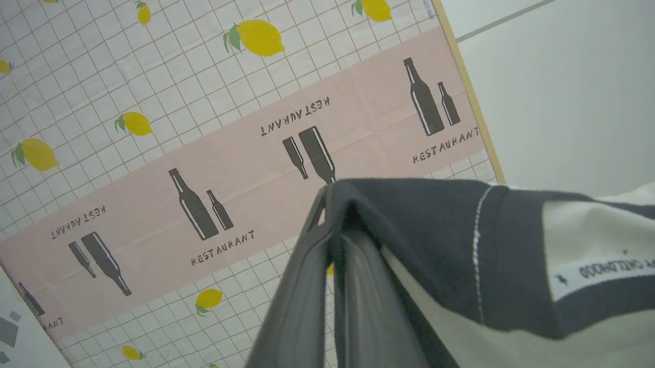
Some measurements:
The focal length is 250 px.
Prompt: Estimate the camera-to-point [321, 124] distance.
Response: Roughly 58.2 cm from the viewpoint.

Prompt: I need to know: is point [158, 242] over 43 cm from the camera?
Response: Yes.

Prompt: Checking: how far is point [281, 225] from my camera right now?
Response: Point [281, 225] sits about 61.5 cm away.

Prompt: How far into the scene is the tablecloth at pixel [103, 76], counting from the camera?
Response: The tablecloth at pixel [103, 76] sits about 54.3 cm away.

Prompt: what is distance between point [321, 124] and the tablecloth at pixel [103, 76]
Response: That's roughly 49.6 cm.

